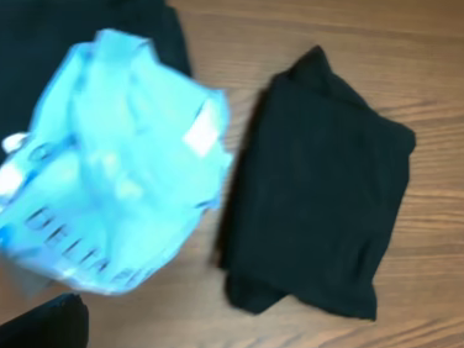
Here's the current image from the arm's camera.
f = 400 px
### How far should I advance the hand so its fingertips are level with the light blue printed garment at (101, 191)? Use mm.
189 mm.

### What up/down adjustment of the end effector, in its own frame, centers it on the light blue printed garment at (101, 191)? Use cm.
Down: 6.9 cm.

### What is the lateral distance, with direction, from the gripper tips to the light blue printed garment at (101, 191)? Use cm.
Left: 13.2 cm.

